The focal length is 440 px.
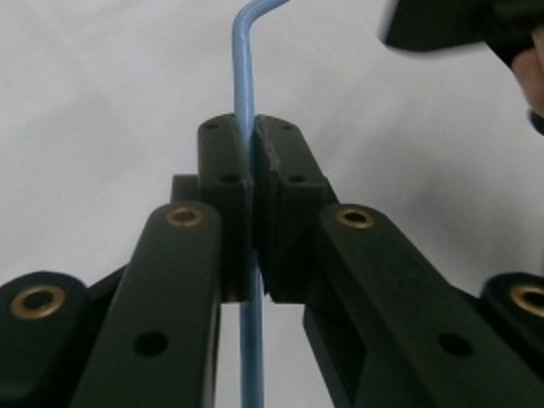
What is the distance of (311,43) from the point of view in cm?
25.4

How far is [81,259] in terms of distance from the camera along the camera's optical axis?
5.38 inches

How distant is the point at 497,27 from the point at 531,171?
0.263 metres

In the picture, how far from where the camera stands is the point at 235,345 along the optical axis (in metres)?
0.155

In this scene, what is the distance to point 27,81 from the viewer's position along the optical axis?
0.150m

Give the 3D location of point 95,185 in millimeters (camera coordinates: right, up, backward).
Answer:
(-64, 7, -149)

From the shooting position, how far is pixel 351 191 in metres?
0.221

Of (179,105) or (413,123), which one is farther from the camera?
(413,123)

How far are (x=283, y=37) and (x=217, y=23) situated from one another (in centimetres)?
4.2

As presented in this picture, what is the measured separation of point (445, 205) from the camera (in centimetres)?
26.0

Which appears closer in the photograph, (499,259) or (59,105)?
(59,105)

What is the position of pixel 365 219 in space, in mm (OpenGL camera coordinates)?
(15, -2, -74)

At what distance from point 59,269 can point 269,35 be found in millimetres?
168

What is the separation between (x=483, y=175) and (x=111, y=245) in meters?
0.244

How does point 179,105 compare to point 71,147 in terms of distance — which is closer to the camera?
point 71,147

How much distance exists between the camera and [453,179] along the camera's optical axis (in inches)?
10.82

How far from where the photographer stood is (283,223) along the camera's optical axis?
80mm
